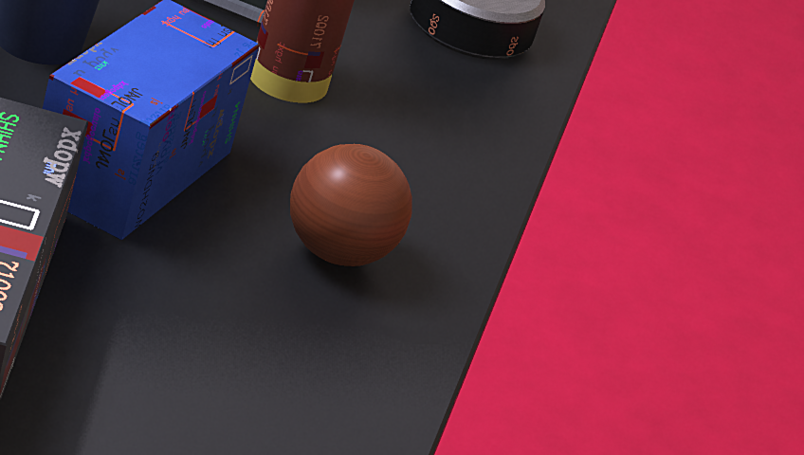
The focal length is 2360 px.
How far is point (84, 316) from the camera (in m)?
1.201
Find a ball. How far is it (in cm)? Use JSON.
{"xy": [351, 205], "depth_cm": 125.5}
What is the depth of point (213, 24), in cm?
132.3
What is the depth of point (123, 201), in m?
1.250
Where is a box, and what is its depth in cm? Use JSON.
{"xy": [151, 112], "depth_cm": 123.1}
